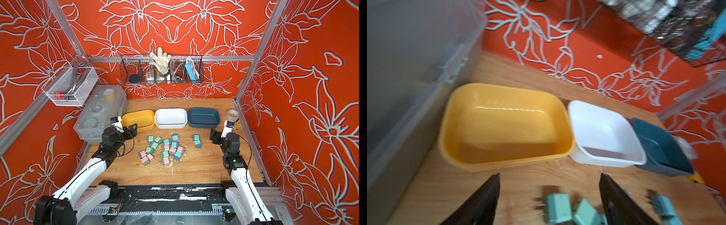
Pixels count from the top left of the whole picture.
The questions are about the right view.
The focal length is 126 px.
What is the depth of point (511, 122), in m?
0.316
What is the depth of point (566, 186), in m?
0.282
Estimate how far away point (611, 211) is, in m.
0.080
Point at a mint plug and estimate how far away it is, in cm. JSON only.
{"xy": [558, 208], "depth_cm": 22.6}
